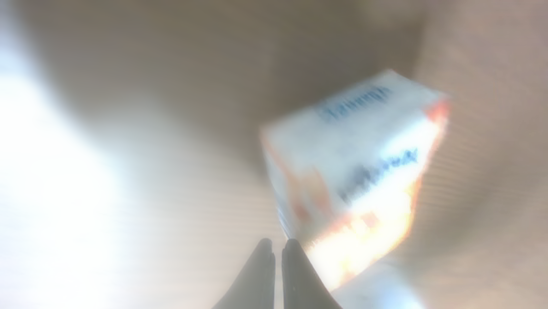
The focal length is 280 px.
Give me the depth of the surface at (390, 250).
Approx. 21.4 cm
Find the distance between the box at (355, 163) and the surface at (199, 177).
Approx. 5.1 cm
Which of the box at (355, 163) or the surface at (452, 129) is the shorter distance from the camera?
The box at (355, 163)
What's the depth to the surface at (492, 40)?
Approx. 10.7 cm
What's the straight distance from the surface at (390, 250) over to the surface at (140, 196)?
Approx. 19.1 cm
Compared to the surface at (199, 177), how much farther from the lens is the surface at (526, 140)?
Approx. 8.9 cm
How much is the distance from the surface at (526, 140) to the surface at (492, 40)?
Approx. 11.6 cm
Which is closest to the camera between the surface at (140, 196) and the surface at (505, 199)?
The surface at (140, 196)
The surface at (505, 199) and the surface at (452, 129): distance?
Approx. 17.3 cm
